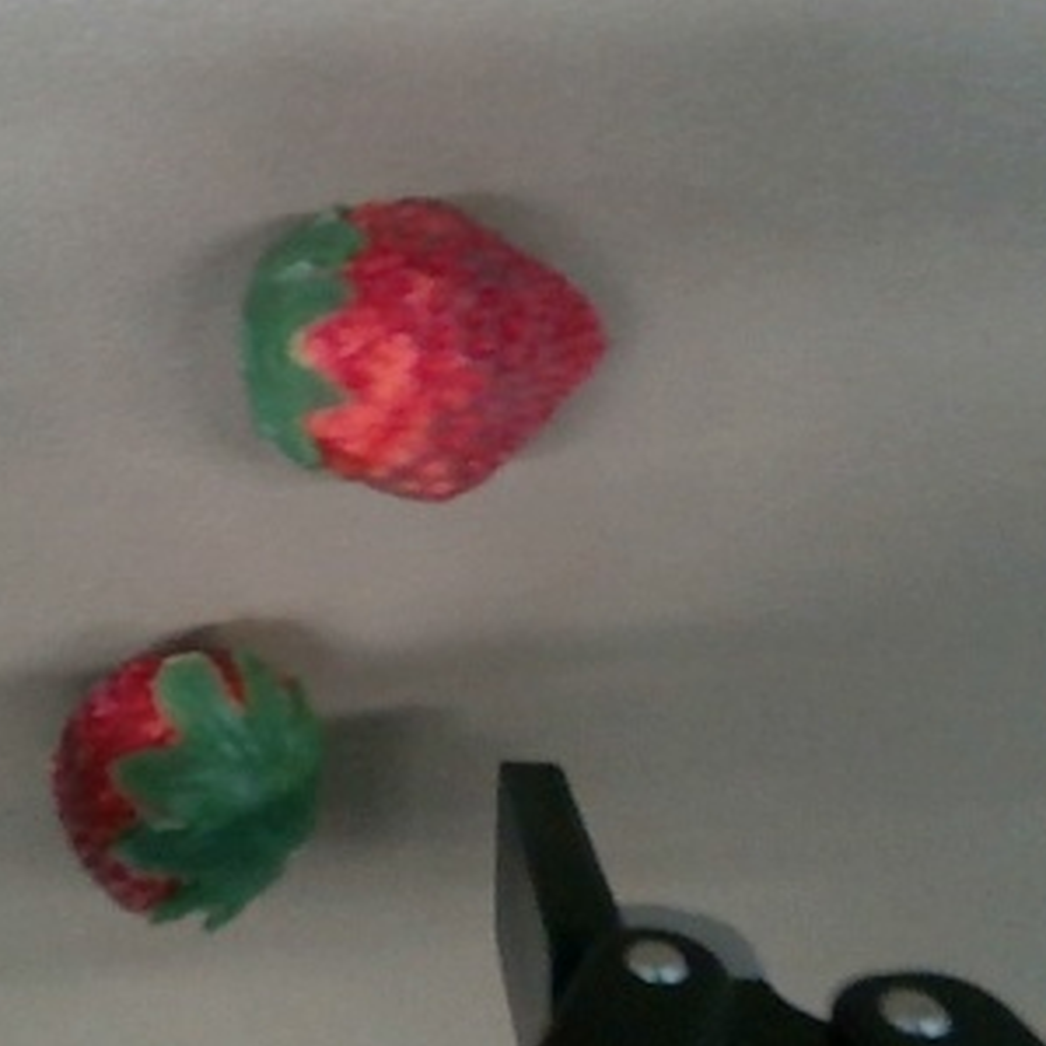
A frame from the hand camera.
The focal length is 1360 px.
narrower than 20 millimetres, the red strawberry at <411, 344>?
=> No.
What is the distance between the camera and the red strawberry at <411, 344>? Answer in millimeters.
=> 134 millimetres.
